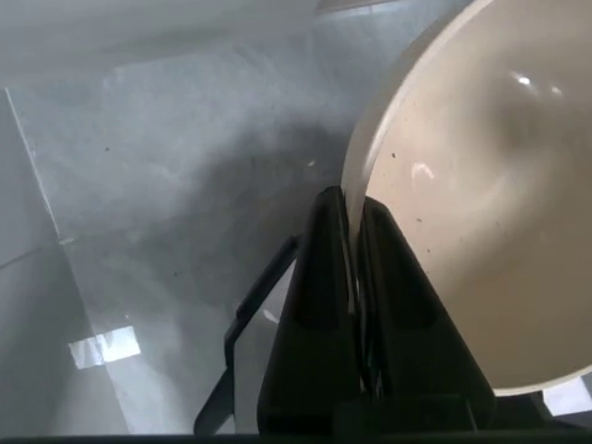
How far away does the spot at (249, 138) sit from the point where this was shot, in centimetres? 64.2 centimetres.
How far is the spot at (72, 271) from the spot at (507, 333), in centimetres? 68.1 centimetres.
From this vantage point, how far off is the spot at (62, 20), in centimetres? 33.0 centimetres.
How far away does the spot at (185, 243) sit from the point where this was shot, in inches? 26.6 inches.
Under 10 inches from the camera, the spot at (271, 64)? No.
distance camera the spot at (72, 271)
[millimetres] 671 millimetres.
